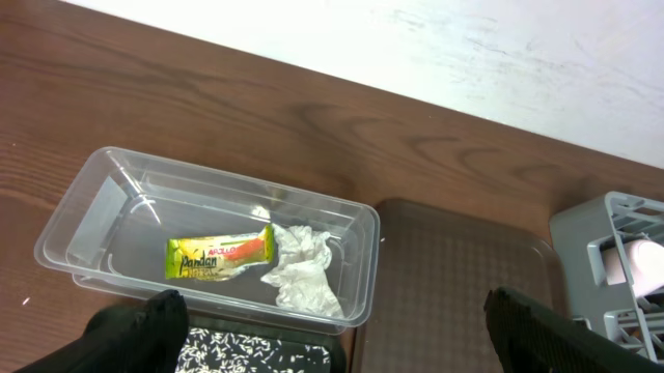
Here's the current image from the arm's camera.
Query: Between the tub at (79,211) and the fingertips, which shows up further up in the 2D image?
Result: the tub at (79,211)
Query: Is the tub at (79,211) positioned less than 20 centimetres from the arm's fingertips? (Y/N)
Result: N
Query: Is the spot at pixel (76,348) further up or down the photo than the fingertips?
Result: down
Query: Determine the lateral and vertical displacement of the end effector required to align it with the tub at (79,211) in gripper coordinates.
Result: left: 26.4 centimetres; down: 10.3 centimetres
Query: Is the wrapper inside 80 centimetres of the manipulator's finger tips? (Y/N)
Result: Y
